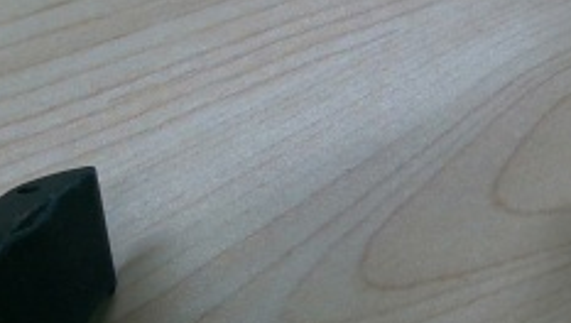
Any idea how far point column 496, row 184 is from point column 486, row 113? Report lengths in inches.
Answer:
0.6in
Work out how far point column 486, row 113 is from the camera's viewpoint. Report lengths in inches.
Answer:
4.2in
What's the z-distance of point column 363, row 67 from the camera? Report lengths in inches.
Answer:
4.5in
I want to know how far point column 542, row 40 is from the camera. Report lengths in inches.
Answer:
4.5in
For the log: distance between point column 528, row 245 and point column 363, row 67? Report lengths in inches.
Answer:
2.0in
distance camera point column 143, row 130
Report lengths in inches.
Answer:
4.4in
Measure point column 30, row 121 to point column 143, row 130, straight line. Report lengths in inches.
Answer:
0.9in
